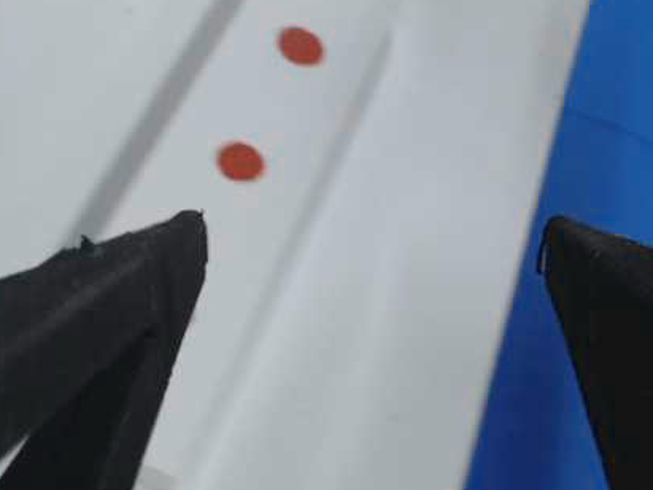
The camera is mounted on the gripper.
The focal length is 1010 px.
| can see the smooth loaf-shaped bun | Nope. |
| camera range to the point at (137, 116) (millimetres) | 379 |
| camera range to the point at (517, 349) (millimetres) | 382 |
